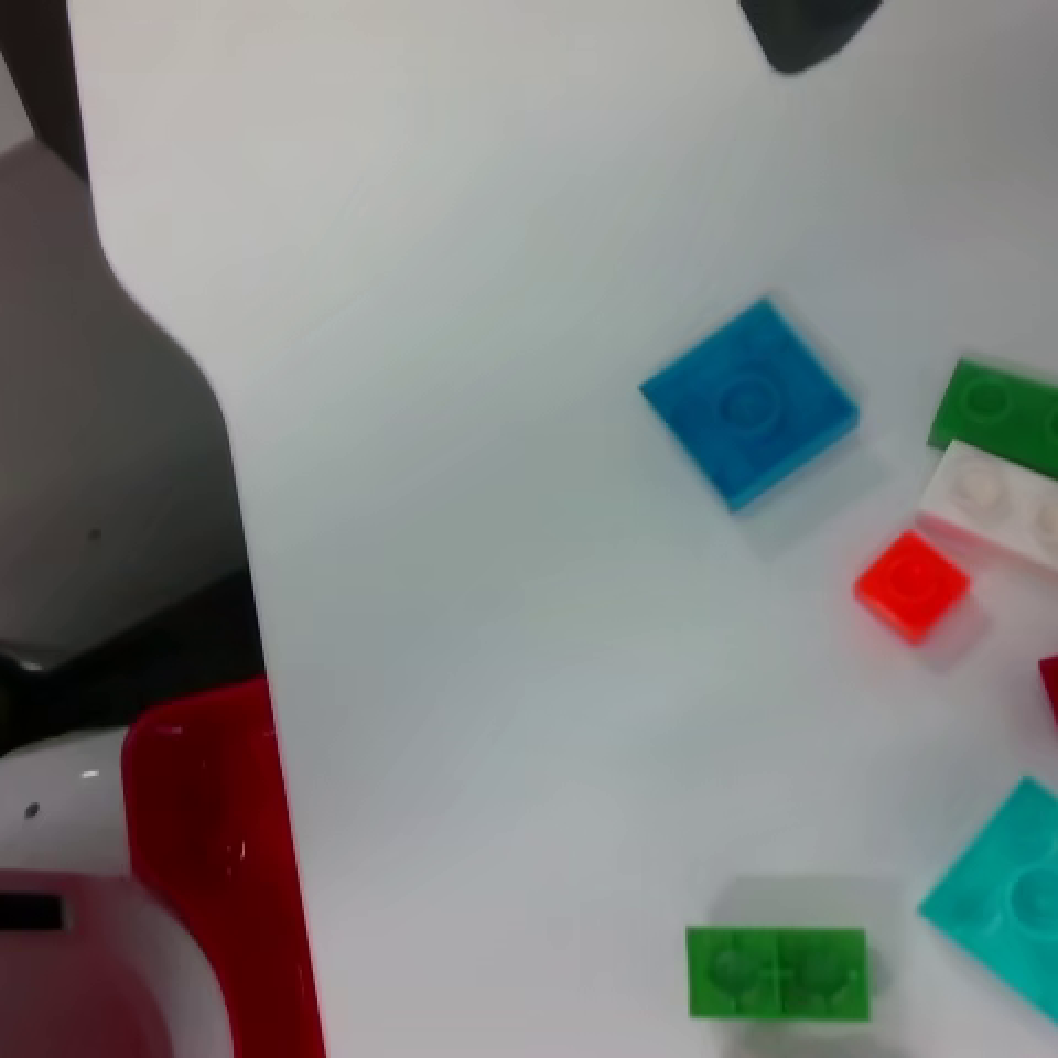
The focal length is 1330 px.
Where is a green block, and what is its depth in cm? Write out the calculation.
Pixel: (1045, 428)
Edge pixels: (1014, 460), (1037, 382)
Span in the image = √((1037 - 1014)² + (460 - 382)²) = 81 px
Real span ≈ 1.6 cm
Depth = focal length · real span / span in the image = 1330 · 1.6 / 81 = 26.3 cm
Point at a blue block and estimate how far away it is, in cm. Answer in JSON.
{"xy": [1045, 898], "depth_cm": 23.1}
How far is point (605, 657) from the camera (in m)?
0.269
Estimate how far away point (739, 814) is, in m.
0.255
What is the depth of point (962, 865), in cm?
23.6
